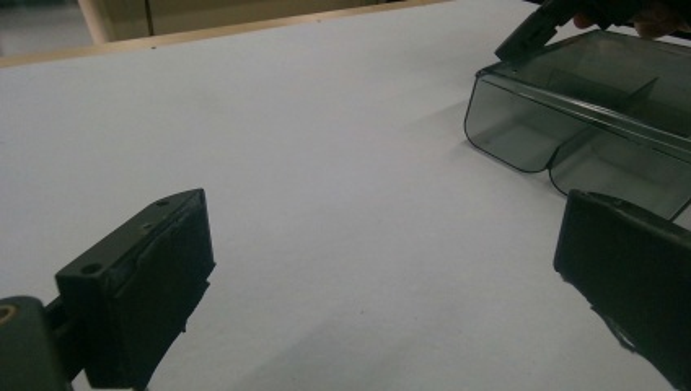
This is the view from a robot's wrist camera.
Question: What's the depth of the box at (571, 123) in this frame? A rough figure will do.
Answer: Approximately 19 centimeters

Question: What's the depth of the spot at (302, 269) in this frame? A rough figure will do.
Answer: Approximately 15 centimeters

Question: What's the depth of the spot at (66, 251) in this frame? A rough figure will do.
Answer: Approximately 16 centimeters

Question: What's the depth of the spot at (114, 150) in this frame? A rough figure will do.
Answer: Approximately 22 centimeters

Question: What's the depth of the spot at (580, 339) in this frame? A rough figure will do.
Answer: Approximately 14 centimeters

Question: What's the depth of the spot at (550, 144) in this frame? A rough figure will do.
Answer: Approximately 20 centimeters

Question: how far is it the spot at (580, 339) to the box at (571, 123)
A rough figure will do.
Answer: Approximately 11 centimeters

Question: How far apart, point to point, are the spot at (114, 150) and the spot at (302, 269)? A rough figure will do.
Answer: Approximately 15 centimeters

